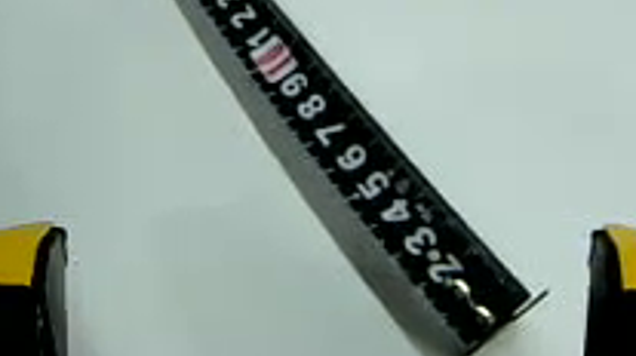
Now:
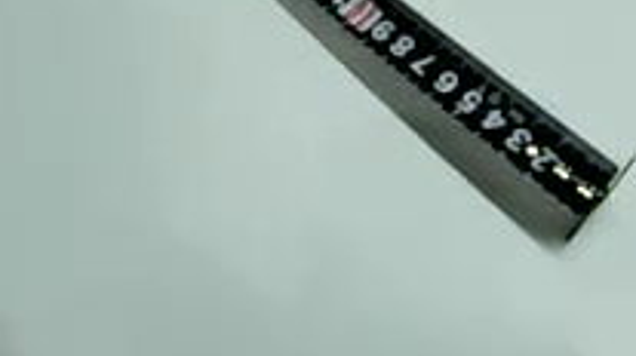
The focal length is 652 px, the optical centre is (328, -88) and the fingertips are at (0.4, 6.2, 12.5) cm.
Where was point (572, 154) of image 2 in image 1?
[479, 268]
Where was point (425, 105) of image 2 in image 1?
[322, 184]
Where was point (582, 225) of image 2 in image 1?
[478, 349]
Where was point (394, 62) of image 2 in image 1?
[298, 126]
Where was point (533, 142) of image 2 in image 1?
[437, 246]
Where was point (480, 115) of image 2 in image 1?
[383, 203]
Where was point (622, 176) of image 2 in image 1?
[531, 305]
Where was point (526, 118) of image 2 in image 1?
[434, 216]
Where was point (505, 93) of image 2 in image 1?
[415, 183]
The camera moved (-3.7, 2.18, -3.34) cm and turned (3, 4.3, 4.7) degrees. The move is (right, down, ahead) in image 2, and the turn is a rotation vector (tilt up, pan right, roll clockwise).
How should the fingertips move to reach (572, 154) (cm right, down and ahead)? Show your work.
Match in image 1: (479, 268)
Lens distortion: too large to triangulate
Depth by eye ≈ 17.0 cm
Right of the camera ≈ 7.1 cm
Down from the camera ≈ 7.0 cm
From the fingertips = (right, down, depth) − fingertips = (7.1, 7.0, 17.0) − (0.4, 6.2, 12.5) = (6.7, 0.8, 4.5) cm
Would the fingertips close on that exact spot? no
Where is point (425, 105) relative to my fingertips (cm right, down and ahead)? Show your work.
Match in image 1: (322, 184)
Lens distortion: noticeable, but triangulation still works here
Corrected for the turn = (322, 184) rotated by (-3, -4.3, -4.7) degrees = (297, 227)
Disparity in x = 297 − 425 = -128 px
Pixels from centre = 297 − 328 = -31 px
Depth = (focal length × move right − pixels from centre × move ahead) ÷ disparity = (652 × (-3.7) − (-31) × (-3.34)) ÷ (-128) = (-2412.4 − 103.54) ÷ (-128) = -2515.94 ÷ (-128) = 19.7 cm
Right of the camera ≈ 3.0 cm
Down from the camera ≈ 6.1 cm
From the fingertips = (right, down, depth) − fingertips = (3.0, 6.1, 19.7) − (0.4, 6.2, 12.5) = (2.6, -0.1, 7.2) cm
Would the fingertips close on that exact spot? no
